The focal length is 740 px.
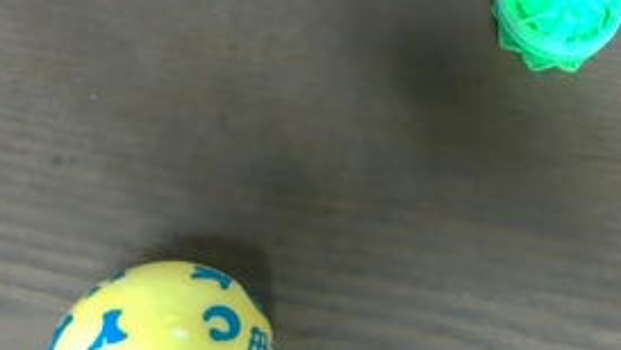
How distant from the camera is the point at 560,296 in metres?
0.272

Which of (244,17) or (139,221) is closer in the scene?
(139,221)

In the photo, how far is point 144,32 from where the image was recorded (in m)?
0.305

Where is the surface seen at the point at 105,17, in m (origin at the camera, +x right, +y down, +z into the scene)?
(-0.077, -0.062, 0.308)

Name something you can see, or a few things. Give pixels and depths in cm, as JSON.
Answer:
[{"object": "green ball", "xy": [556, 1], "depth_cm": 27.6}]

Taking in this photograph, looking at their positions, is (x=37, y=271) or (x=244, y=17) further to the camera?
(x=244, y=17)

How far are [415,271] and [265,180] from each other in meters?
0.066

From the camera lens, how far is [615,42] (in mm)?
299

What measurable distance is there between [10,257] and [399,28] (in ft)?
0.548

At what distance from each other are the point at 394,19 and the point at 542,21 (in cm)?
6.2

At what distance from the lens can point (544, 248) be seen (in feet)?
0.909

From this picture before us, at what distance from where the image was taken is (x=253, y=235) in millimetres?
283

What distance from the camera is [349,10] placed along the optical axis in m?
0.306

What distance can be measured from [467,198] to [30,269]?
0.521ft

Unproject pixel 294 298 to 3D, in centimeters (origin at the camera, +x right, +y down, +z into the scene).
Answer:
(-0.5, 4.5, 27.6)

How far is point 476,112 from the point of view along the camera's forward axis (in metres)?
0.293

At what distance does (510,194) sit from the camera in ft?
0.930
